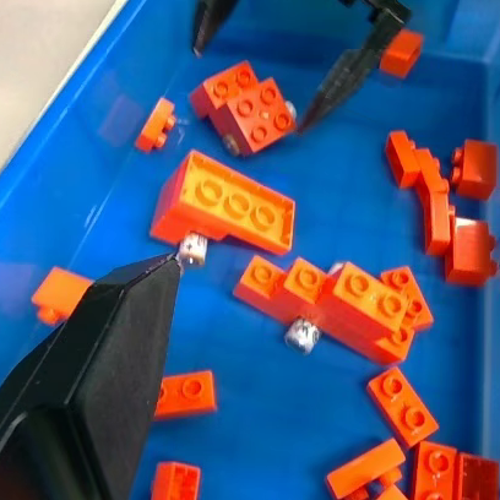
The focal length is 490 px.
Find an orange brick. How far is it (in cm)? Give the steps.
Pixel: (391, 391)
Edges: (380, 374), (423, 439)
Size in the image = √((423 − 380)² + (439 − 374)²) = 78 px
Actual size ≈ 3.0 cm
Depth = focal length × actual size ÷ size in the image = 490 × 3.0 ÷ 78 = 18.8 cm
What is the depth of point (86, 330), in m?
0.068
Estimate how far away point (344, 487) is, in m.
0.174
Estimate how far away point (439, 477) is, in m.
0.181
